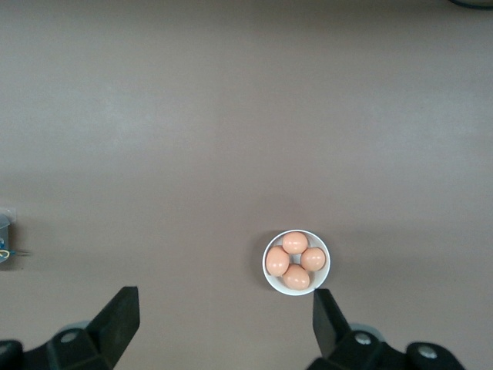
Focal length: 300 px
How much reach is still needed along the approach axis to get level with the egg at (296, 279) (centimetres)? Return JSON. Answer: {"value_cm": 34}
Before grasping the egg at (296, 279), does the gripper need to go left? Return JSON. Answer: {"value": false}
